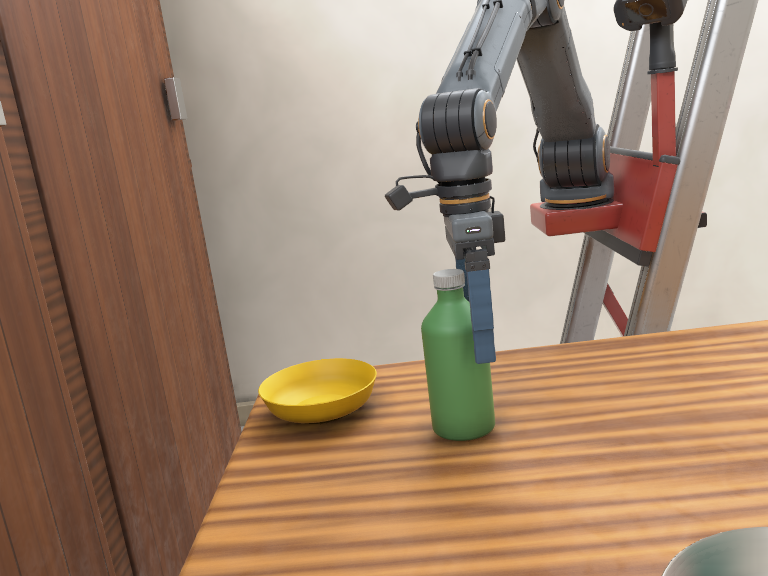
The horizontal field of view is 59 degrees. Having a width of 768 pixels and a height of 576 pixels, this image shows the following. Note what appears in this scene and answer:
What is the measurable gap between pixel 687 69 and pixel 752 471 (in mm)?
2081

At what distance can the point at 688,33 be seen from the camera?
95.31 inches

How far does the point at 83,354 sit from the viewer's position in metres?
1.32

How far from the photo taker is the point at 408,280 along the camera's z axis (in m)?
2.64

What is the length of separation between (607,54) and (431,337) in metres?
1.95

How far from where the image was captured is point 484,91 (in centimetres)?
81.0

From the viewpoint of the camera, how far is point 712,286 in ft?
8.70

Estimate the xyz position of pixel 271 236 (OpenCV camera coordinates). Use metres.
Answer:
(-0.428, -0.196, 2.598)

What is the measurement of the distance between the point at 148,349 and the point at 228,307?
1023mm

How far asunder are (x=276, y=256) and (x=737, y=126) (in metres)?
1.77

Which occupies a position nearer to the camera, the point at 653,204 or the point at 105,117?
the point at 653,204

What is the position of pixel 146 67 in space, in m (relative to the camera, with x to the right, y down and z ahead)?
(-0.651, -0.605, 1.874)

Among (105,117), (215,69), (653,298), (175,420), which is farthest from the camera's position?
(215,69)

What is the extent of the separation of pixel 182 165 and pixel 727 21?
152.1cm

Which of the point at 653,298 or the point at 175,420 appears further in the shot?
the point at 175,420

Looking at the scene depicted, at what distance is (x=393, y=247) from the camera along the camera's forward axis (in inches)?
102.76

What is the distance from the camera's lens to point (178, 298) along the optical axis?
6.270ft

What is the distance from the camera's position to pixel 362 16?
2404mm

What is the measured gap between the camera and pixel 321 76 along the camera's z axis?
245.4 cm

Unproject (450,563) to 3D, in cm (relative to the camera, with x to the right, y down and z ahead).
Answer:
(6.5, 26.7, 66.3)

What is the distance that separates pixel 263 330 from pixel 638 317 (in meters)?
1.69

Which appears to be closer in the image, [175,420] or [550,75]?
[550,75]

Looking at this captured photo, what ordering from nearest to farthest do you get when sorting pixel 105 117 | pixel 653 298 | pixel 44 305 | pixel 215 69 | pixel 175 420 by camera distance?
pixel 44 305 → pixel 653 298 → pixel 105 117 → pixel 175 420 → pixel 215 69
